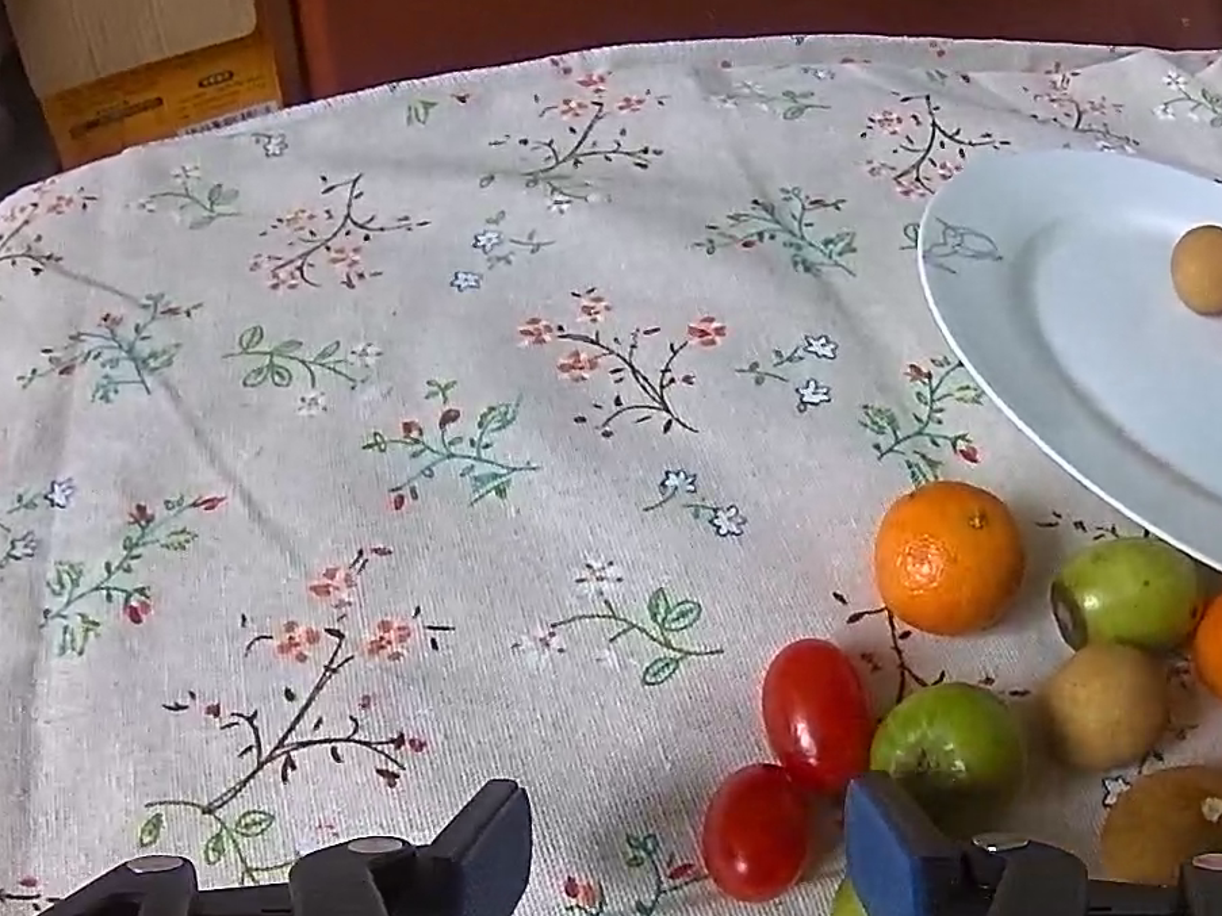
- Should a person facing the camera turn left to look at the orange at (945, 547)?
= yes
- If the orange at (945, 547) tows the brown fruit at (1169, 816) behind it, which way is the pair heading in the image, left or right?
= left
- A crop window starts centred on the image; to move it farther from the cardboard box at (140, 41), should it slide left or right?
= right
- The cardboard box at (140, 41) sits toward which compass direction, east or west, if this photo was taken with the camera level and looking south?
= east
